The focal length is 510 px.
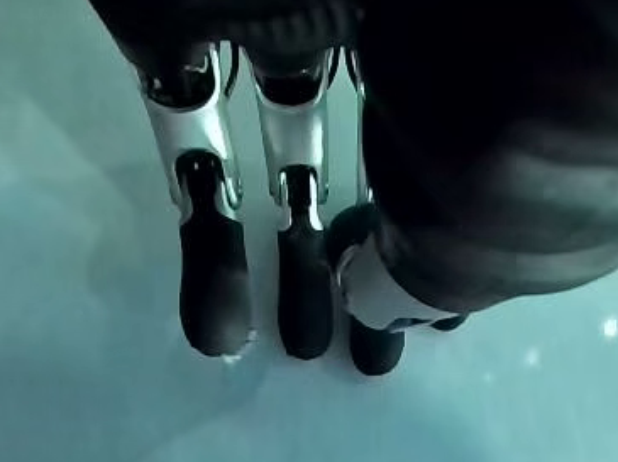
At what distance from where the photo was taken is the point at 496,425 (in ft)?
0.34

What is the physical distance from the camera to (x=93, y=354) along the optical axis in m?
0.12

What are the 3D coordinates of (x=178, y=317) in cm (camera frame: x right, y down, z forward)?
(-2.7, 1.8, 11.1)

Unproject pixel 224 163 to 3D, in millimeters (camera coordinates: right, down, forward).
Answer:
(-16, -13, 104)

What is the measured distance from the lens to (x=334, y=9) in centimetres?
8.0

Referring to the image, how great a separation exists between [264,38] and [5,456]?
101mm

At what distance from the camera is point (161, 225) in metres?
0.13

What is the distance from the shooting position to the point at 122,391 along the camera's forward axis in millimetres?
115

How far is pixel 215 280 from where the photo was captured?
10.1 centimetres

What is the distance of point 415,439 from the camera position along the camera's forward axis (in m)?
0.11

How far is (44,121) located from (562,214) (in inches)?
4.94

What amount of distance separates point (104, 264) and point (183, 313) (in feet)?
0.10

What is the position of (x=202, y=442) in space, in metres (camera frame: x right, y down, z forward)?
(-0.022, 0.045, 0.109)

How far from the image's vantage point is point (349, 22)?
79 millimetres

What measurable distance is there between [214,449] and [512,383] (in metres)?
0.07

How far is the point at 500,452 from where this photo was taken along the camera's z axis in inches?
4.08

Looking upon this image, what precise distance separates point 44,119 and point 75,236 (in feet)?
0.10
